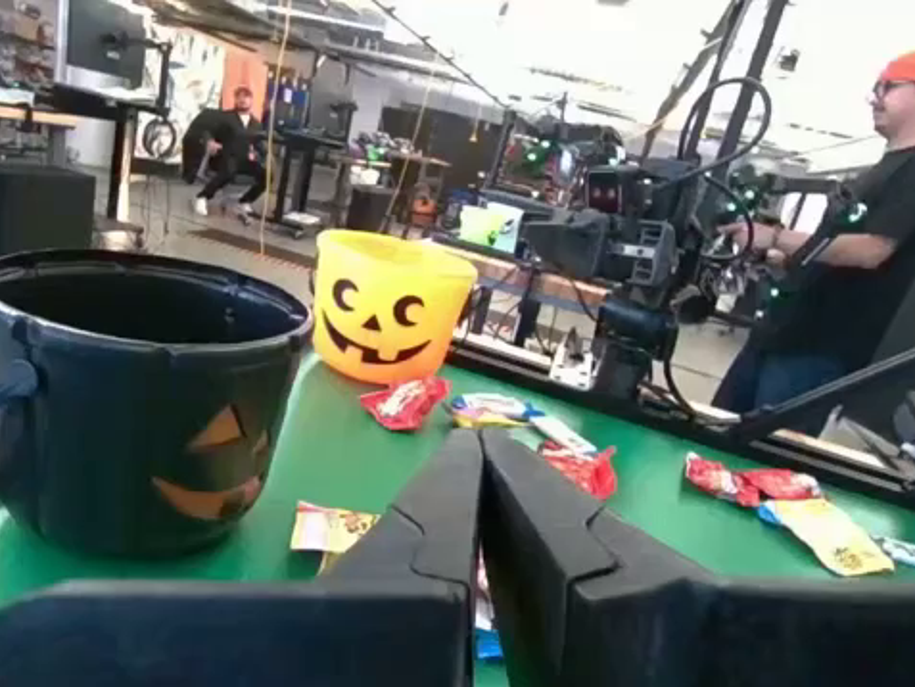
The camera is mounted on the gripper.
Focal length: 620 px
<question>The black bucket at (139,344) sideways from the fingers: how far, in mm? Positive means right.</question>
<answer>-135</answer>
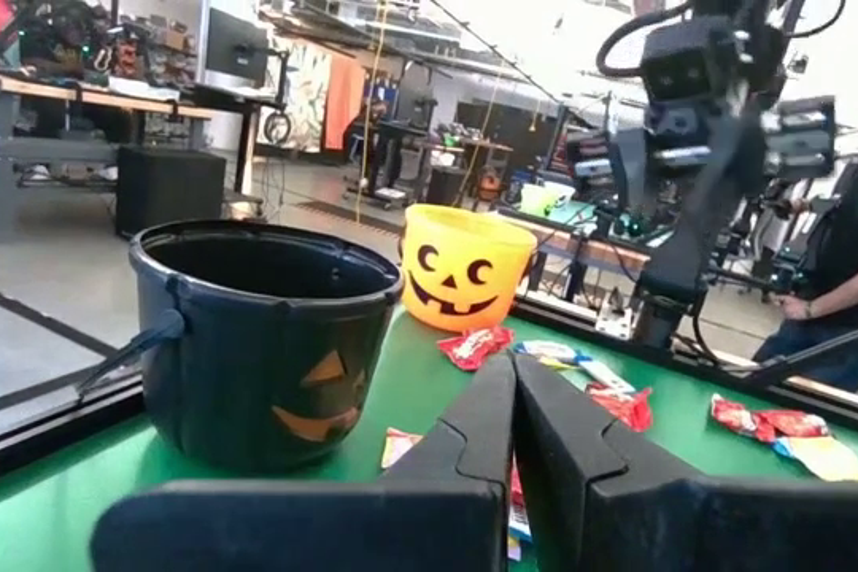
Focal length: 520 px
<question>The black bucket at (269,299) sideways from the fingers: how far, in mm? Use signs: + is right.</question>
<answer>-117</answer>
